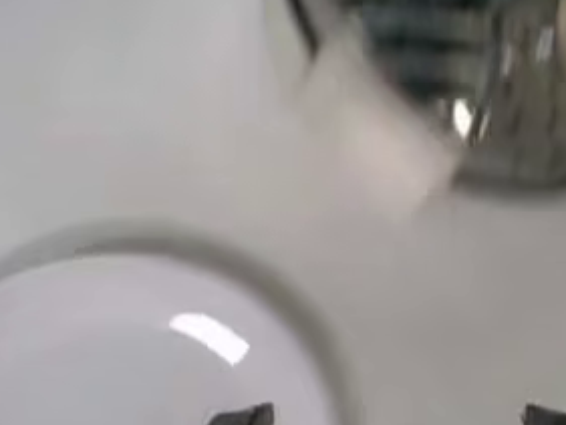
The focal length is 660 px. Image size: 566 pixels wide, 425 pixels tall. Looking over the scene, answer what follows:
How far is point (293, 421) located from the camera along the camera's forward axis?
484 millimetres

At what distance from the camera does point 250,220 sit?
497mm

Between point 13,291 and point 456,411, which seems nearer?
point 13,291

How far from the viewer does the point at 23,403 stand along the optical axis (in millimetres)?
467

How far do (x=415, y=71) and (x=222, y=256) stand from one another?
0.668 feet

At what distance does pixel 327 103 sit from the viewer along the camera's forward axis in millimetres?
452

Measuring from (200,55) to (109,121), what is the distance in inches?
3.15

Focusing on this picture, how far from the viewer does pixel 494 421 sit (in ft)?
1.684

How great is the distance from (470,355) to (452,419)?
0.054 meters

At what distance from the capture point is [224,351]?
0.480 m

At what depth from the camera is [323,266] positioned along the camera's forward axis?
0.502 meters

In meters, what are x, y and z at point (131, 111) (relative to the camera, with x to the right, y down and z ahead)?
(-0.105, -0.070, 0.491)

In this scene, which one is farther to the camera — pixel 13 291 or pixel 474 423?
pixel 474 423

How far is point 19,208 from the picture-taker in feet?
1.574

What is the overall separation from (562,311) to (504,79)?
0.241 meters

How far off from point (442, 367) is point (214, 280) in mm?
195

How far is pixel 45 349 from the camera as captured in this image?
0.468 metres

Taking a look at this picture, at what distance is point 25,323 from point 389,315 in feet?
0.849

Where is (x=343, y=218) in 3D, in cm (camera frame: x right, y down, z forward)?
(4.7, 0.5, 50.5)

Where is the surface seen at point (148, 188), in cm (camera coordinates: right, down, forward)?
(-9.4, -1.6, 49.0)
